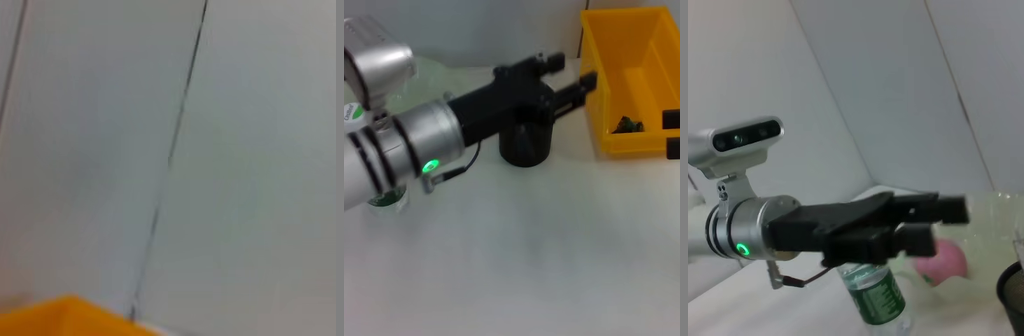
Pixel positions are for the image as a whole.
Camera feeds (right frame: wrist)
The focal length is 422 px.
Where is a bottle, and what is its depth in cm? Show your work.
Pixel: (875, 297)
Endpoints: (858, 309), (899, 288)
Size in pixels = √((899 − 858)² + (309 − 288)²) = 46 px
Physical size ≈ 5.7 cm
Depth = focal length × physical size ÷ size in pixels = 422 × 5.7 ÷ 46 = 52.3 cm
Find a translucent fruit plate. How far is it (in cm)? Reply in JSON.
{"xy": [994, 211], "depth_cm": 62.4}
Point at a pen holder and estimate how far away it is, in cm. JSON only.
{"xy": [1015, 295], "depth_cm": 38.4}
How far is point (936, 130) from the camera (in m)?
0.732
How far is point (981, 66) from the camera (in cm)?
57.0
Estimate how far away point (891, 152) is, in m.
0.910
